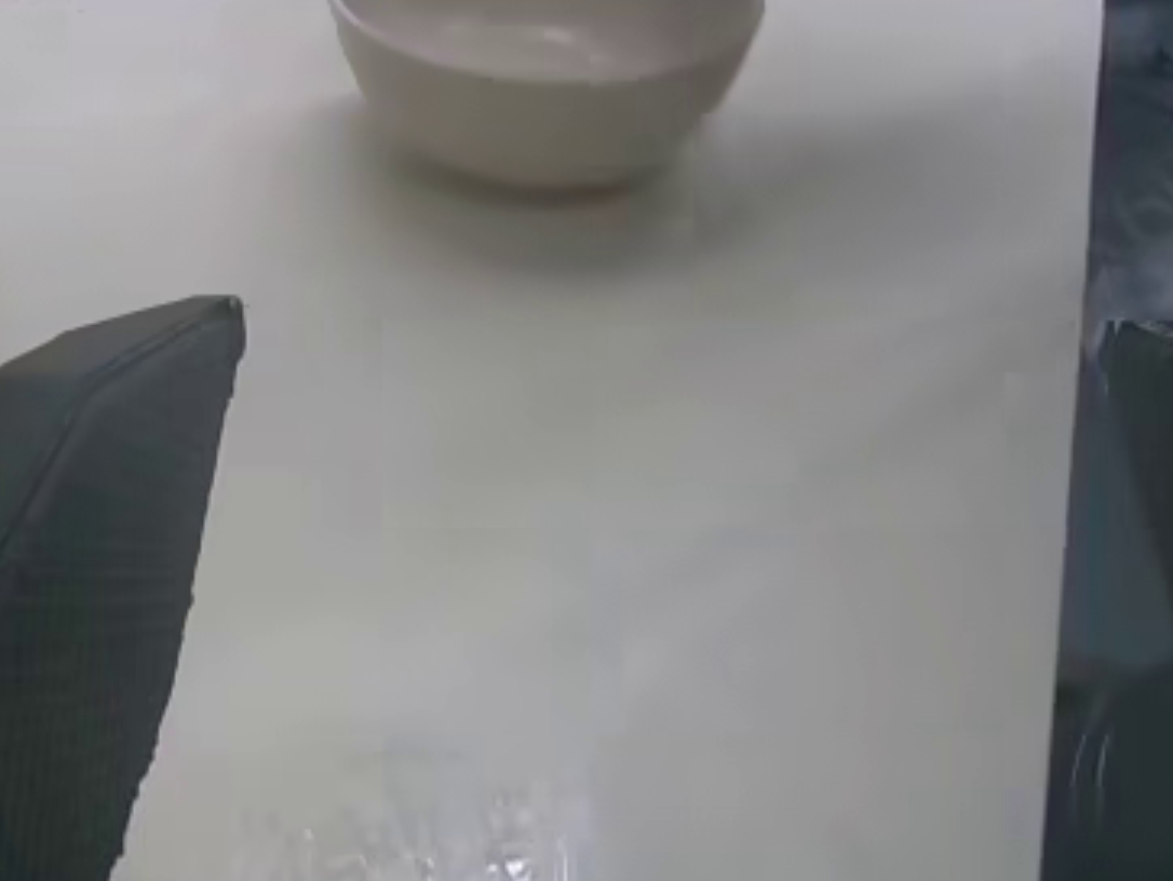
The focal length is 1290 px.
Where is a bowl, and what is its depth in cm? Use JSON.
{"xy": [542, 43], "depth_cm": 42.2}
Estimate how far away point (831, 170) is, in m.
0.40
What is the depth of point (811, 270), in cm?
36.0
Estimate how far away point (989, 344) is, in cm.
34.0
